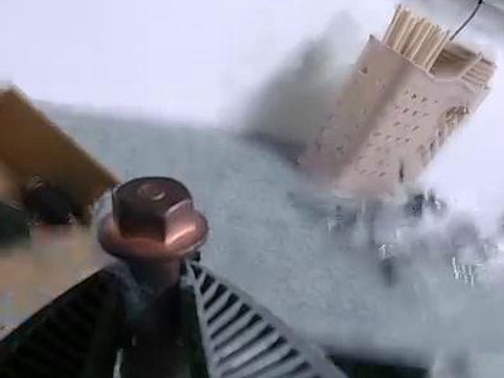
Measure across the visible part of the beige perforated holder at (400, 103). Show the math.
Real span ~ 12.3 cm
Edges: (346, 86), (444, 142)
Span in the image = sqrt((444 - 346)**2 + (142 - 86)**2) = 113 px
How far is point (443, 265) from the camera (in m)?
0.497
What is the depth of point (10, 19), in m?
0.451
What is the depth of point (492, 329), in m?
0.441
